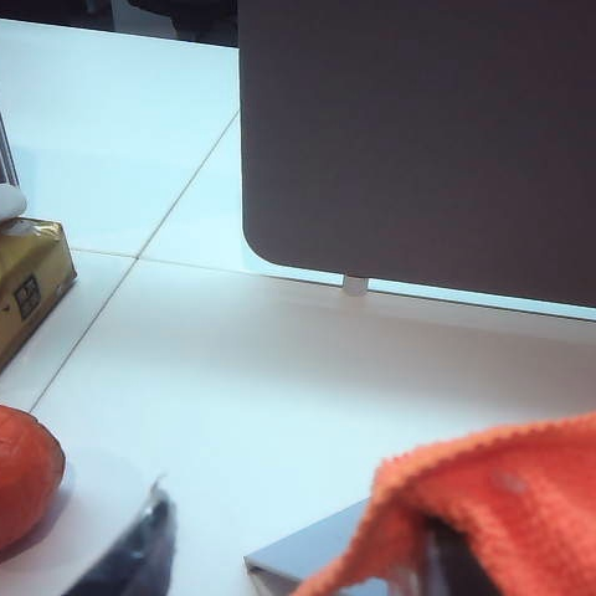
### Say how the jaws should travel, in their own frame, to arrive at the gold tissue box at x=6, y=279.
228 millimeters to the left, then 97 millimeters down, then 279 millimeters forward

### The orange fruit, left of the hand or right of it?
left

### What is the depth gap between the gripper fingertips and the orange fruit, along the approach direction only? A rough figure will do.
about 131 millimeters

